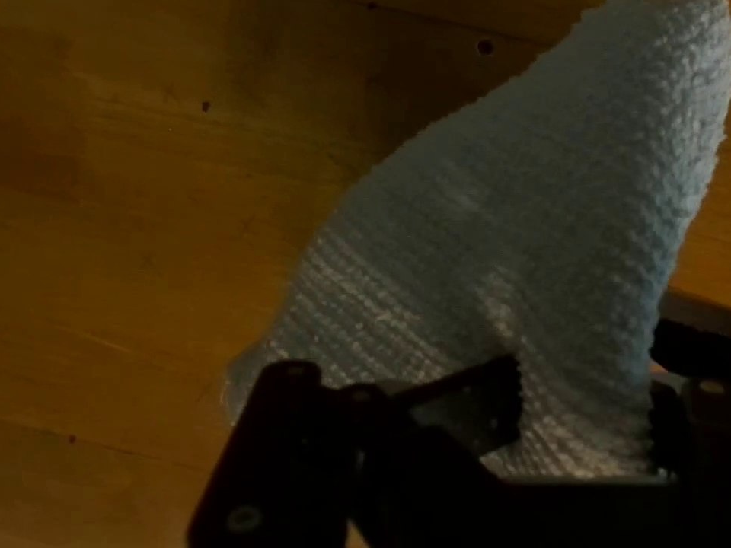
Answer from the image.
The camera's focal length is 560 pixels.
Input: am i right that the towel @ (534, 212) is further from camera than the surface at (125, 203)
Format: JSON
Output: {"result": false}
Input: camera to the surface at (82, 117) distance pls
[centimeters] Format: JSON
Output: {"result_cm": 35.5}
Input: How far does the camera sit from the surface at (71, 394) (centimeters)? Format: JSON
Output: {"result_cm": 37.9}
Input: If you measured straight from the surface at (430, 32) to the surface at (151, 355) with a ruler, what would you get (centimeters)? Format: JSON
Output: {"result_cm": 26.2}
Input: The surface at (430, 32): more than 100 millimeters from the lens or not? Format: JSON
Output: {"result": true}
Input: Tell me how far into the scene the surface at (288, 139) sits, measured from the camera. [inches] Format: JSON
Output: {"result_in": 13.3}
